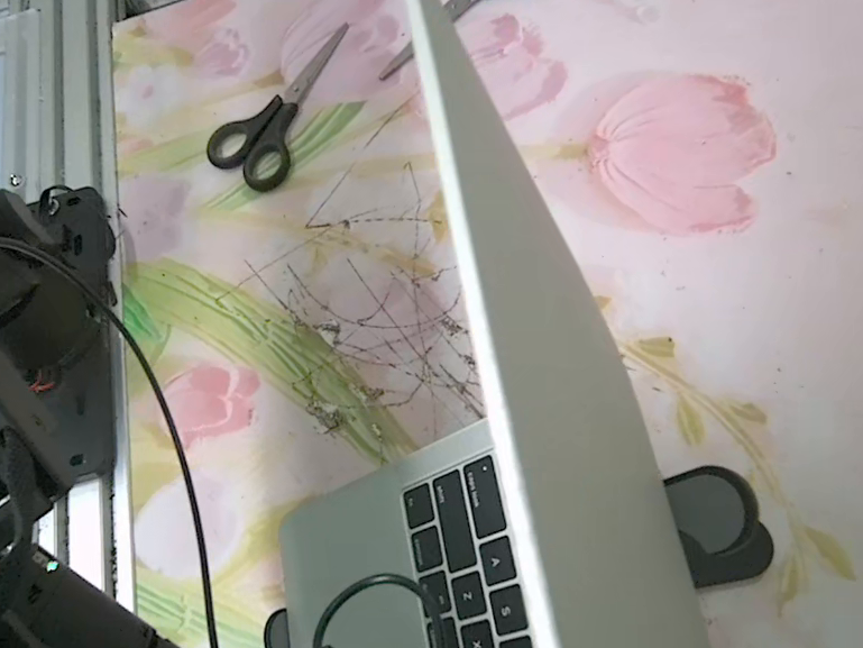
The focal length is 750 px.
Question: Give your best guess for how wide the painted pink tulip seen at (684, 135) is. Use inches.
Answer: 4.3

